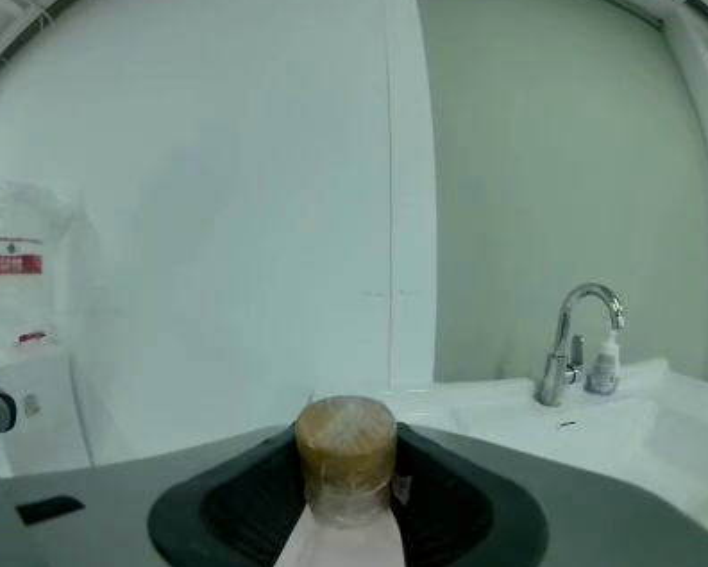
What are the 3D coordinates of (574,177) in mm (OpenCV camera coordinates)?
(688, -331, 681)

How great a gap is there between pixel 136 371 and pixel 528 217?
1.16 m

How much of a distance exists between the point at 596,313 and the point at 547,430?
0.49 metres

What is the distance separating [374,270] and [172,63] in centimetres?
82.0

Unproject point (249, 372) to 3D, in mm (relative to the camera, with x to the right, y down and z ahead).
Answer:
(-235, 202, 566)

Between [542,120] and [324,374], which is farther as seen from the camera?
[542,120]

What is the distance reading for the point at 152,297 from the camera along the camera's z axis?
57.3 cm

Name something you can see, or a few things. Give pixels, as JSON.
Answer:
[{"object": "small dispenser", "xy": [605, 363]}, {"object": "bottle", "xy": [340, 551]}]

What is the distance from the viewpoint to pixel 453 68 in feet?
2.25

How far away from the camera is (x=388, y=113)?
0.54 m

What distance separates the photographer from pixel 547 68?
679 mm

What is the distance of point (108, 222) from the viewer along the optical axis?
573 mm

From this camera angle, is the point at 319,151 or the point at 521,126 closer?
the point at 319,151

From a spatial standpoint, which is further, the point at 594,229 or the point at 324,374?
the point at 594,229

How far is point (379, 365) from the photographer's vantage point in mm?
549

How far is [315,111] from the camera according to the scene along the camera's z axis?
21.35 inches

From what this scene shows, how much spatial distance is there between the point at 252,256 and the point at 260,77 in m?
0.44

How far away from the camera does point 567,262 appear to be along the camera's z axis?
684mm
